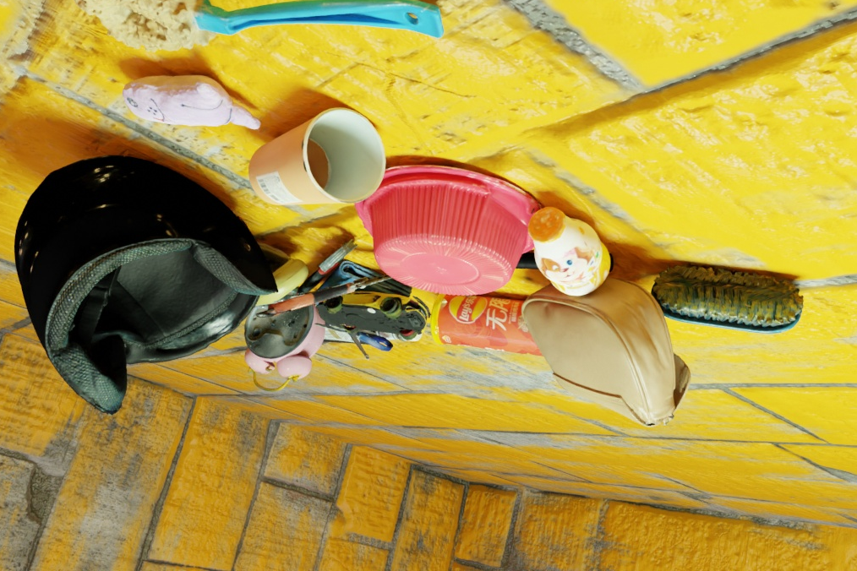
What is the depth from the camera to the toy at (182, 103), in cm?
65.3
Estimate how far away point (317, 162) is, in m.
0.64
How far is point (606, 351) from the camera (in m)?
0.77
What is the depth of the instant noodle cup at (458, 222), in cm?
75.9
